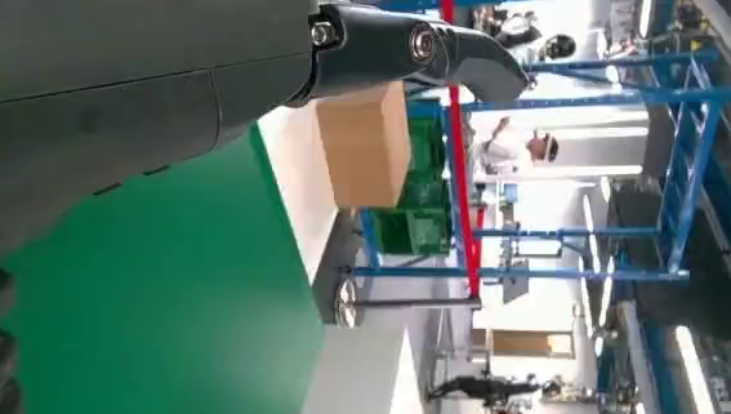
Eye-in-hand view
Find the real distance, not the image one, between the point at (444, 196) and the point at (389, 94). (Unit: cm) Measured in 3D, the distance from the point at (444, 196) to the point at (389, 94) is 204.5 cm.
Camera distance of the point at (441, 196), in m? The range from the camera to the point at (441, 196) is 3.026 m.
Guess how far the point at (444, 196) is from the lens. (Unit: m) The z-distance from the camera to the point at (444, 196) is 3.028 m.
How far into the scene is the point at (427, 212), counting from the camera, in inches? The range from the camera to the point at (427, 212) is 118.1 in.
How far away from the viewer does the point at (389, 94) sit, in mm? In camera coordinates, the point at (389, 94) has a depth of 1026 mm.
